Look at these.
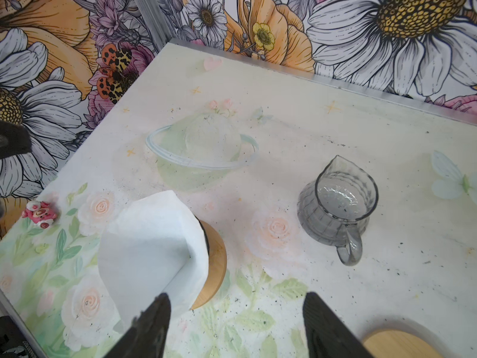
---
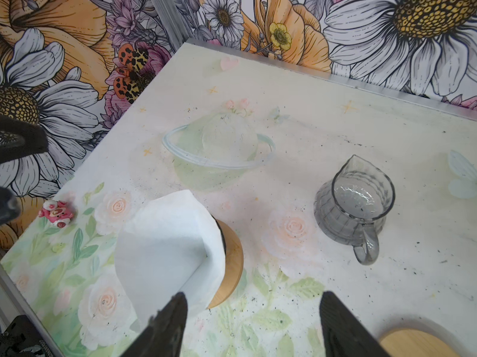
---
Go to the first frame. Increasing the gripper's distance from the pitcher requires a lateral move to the left.
